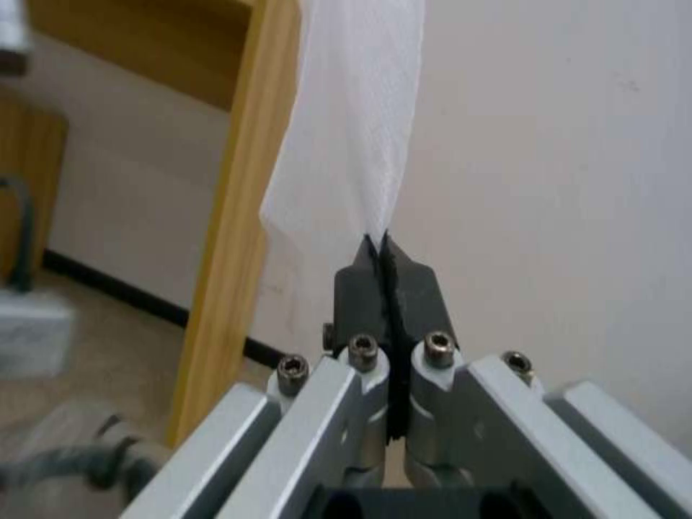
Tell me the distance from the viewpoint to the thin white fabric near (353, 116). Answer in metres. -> 0.140
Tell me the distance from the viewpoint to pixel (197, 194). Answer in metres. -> 1.132
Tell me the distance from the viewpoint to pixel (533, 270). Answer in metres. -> 1.135
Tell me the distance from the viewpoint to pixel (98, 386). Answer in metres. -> 0.807
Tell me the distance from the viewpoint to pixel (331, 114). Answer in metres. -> 0.147
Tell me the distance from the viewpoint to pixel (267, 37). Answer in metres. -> 0.682
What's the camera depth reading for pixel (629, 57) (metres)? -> 1.049
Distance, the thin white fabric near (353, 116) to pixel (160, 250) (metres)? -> 1.198
